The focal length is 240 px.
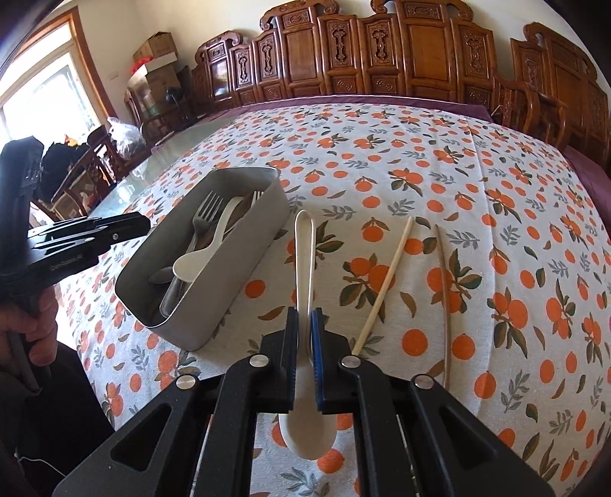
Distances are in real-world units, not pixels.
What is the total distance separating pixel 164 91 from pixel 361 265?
212.6 centimetres

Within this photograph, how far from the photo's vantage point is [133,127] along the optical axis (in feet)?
4.335

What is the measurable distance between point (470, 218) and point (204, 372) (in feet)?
1.018

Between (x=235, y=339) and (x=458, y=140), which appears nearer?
(x=235, y=339)

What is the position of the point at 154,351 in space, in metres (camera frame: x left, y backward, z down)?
(0.156, -0.195, 0.097)

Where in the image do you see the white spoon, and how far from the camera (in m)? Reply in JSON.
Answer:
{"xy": [304, 291], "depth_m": 0.131}

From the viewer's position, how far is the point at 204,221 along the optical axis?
0.295 metres

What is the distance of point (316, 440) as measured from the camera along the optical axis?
0.091m

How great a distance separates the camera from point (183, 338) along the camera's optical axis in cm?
17.0

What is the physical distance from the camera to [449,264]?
0.187 m

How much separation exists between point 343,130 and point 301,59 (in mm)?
1072

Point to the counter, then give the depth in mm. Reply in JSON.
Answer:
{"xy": [477, 191], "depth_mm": 236}

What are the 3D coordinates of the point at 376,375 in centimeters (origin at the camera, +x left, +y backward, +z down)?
(-2.4, -7.0, 4.0)

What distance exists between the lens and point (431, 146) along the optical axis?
320 millimetres

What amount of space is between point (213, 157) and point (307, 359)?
1.669ft

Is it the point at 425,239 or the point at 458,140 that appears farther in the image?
the point at 458,140

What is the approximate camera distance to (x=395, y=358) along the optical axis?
0.151 meters

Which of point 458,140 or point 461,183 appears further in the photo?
point 458,140

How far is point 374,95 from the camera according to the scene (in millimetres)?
965
